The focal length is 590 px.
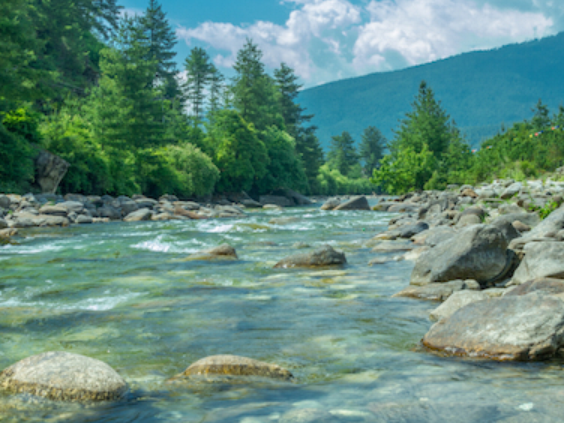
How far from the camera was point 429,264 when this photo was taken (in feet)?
29.6

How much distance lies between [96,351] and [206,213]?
26112 millimetres

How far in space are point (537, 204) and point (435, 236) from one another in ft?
20.8

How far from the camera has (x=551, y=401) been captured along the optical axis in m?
4.20

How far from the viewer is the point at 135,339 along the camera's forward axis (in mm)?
6146

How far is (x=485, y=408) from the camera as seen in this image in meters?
4.09

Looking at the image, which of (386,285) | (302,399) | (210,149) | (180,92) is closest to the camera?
(302,399)

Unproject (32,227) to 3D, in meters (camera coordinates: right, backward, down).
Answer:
(-8.39, -20.34, 0.55)

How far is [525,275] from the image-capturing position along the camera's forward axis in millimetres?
8373

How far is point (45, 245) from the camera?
15.2m

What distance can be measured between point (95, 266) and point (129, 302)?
12.6 ft

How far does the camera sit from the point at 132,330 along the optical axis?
21.4 feet

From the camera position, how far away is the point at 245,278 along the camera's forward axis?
10245 millimetres

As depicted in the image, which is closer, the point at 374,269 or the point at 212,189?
the point at 374,269

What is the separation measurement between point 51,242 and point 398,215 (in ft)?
58.9

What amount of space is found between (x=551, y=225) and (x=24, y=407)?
9888mm

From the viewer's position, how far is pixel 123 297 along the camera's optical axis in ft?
27.8

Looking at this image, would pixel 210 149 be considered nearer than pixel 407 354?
No

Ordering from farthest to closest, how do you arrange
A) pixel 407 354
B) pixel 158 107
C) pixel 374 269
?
pixel 158 107 > pixel 374 269 > pixel 407 354

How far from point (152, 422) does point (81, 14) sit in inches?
2644

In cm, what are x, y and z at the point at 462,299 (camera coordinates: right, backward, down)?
(217, -704, 106)

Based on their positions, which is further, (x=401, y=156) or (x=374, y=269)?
(x=401, y=156)

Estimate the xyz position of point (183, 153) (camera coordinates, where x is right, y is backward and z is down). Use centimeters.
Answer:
(-759, -4661, -445)
